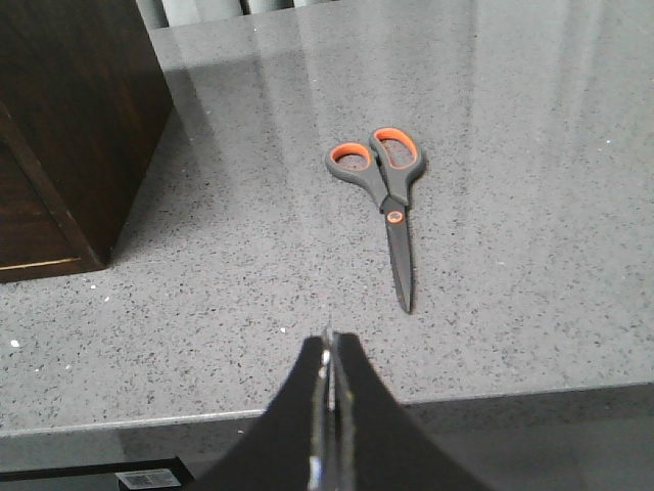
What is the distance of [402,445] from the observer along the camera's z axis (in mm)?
71

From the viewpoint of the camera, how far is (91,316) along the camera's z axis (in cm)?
33.5

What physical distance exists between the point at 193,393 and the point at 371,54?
1.459 feet

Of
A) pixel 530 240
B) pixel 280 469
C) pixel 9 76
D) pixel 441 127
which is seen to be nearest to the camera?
pixel 280 469

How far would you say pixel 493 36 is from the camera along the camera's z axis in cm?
57.6

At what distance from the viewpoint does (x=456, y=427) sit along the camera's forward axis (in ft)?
0.897

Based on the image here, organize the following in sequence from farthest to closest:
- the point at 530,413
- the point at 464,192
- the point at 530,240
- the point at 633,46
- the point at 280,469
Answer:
the point at 633,46 > the point at 464,192 > the point at 530,240 > the point at 530,413 > the point at 280,469

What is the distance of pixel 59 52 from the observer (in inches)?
13.44

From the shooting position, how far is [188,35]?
71.8 centimetres

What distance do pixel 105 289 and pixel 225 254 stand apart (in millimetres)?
85

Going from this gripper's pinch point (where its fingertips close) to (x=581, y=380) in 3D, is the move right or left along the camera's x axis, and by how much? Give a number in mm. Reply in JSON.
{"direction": "right", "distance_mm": 126}

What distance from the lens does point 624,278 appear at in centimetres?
29.9

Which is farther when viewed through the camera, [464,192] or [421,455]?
[464,192]

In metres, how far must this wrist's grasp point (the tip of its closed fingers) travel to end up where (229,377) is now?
0.186

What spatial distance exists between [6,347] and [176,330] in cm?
11.3

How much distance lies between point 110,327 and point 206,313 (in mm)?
63

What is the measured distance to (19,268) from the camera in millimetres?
359

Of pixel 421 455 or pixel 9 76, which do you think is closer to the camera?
pixel 421 455

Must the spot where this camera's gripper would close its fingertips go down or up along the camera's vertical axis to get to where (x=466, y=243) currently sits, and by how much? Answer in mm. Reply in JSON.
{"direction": "up", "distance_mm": 26}

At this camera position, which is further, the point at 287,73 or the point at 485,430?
the point at 287,73

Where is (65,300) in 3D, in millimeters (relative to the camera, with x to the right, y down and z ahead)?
(-184, 45, 350)

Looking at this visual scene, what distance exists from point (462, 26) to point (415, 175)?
309 mm

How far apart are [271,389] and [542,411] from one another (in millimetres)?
145

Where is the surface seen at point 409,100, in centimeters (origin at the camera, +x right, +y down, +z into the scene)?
(7.7, -13.2, 49.4)

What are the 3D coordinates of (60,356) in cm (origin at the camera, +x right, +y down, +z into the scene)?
(-16.8, 7.6, 31.4)

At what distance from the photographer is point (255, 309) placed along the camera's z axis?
32.1cm

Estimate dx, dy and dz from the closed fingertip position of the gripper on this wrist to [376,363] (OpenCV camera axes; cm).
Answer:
(2.5, 4.0, 16.3)
